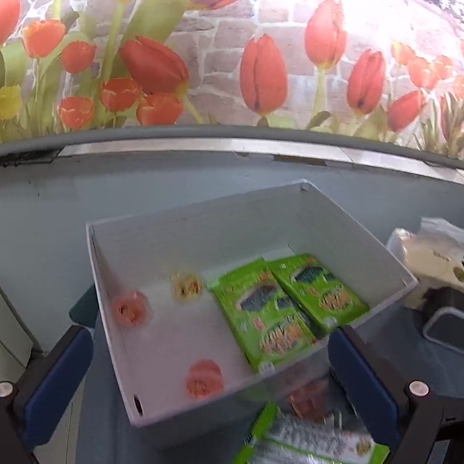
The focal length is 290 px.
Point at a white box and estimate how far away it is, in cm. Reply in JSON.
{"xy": [208, 238], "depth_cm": 35.4}
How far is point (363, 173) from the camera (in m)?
0.43
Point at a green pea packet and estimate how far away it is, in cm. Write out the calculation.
Location: (267, 325)
Edge pixels: (231, 331), (289, 298)
Apparent size = √((289 - 231)² + (331 - 298)²) = 67 px
Real size ≈ 7.4 cm
Depth = focal length · real size / apparent size = 290 · 7.4 / 67 = 32.0 cm
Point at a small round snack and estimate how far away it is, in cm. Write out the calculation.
Location: (130, 308)
Edge pixels: (128, 292), (134, 326)
Apparent size = √((134 - 128)² + (326 - 292)²) = 35 px
Real size ≈ 3.9 cm
Depth = focal length · real size / apparent size = 290 · 3.9 / 35 = 32.3 cm
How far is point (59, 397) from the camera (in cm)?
7.4
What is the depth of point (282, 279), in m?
0.35
